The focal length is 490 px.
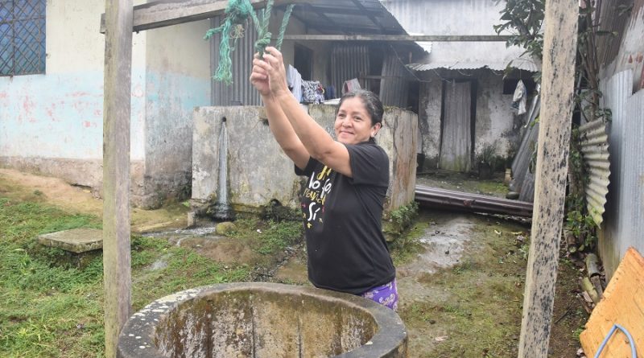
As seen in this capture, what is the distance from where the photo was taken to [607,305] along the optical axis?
344 cm

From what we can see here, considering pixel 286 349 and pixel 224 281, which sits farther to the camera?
pixel 224 281

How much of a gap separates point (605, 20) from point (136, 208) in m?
6.47

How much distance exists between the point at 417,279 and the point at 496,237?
5.80ft

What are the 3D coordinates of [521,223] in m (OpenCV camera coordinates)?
(2.84, 0.63, 6.94)

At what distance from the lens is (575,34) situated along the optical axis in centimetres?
209

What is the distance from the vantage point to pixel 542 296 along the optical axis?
2.20 metres

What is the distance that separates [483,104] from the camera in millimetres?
12375

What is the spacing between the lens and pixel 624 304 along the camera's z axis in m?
3.10

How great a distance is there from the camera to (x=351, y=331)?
2.27 m

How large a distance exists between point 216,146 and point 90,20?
3056mm

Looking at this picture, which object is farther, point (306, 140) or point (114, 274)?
point (114, 274)

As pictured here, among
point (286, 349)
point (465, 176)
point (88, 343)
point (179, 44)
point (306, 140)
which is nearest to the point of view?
point (306, 140)

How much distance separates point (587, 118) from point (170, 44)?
5.87 m

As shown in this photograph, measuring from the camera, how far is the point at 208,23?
8.38 m

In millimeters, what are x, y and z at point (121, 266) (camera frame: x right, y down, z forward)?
(-1138, 499, 2766)

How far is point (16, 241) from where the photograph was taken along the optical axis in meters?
5.28

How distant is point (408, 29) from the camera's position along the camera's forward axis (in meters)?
14.0

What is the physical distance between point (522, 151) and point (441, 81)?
3.65 metres

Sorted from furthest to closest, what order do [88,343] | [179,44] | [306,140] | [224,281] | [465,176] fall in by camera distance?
[465,176] → [179,44] → [224,281] → [88,343] → [306,140]

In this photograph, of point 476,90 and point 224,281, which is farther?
point 476,90

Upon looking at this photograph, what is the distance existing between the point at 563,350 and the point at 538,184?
93.7 inches

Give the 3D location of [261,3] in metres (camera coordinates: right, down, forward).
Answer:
(-0.31, -0.89, 2.46)
